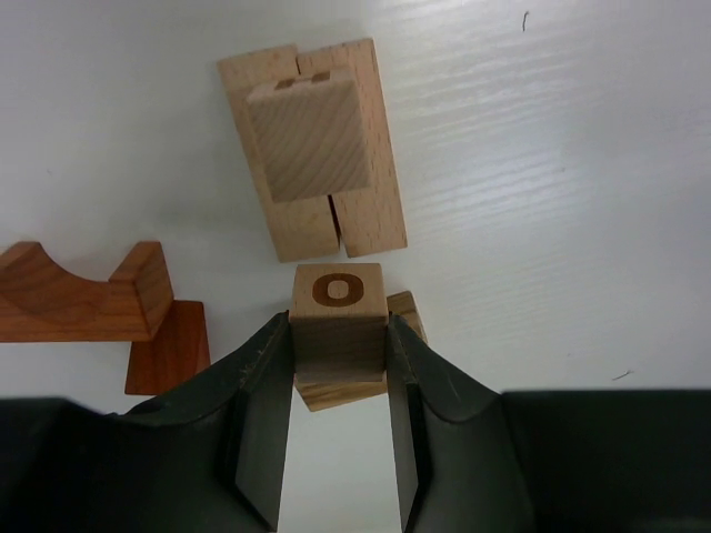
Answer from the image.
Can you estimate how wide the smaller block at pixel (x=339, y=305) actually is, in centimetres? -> 3 cm
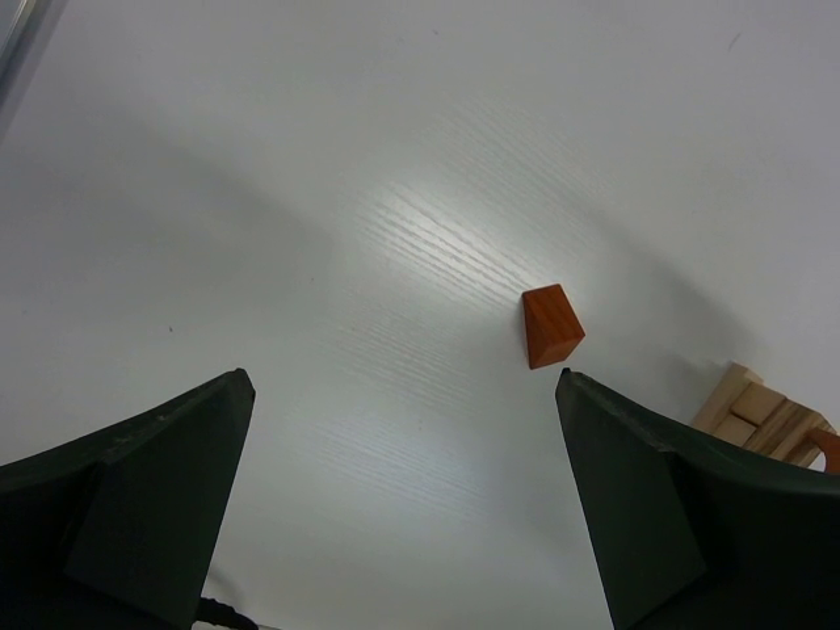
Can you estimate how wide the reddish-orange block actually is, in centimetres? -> 3 cm
